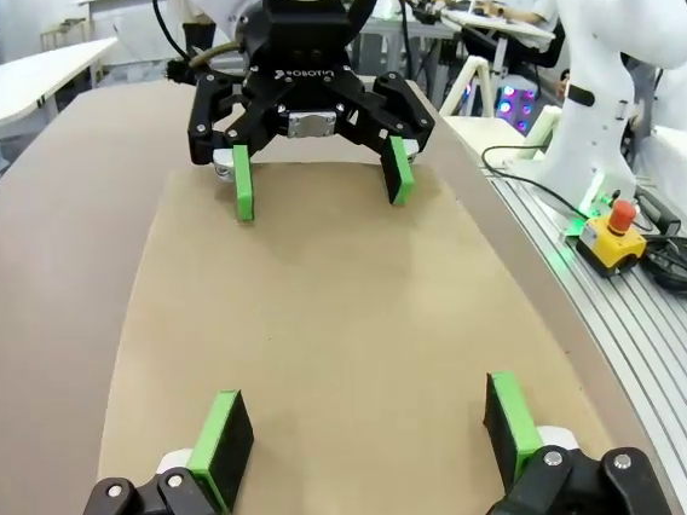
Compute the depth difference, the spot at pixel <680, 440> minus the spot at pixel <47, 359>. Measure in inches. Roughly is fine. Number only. 4
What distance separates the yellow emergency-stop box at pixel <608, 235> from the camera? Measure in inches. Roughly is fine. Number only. 22
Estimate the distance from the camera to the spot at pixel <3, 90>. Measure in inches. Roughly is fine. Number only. 28
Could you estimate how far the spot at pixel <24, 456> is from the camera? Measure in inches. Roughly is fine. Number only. 8
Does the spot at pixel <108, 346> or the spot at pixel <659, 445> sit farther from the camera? spot at pixel <659, 445>
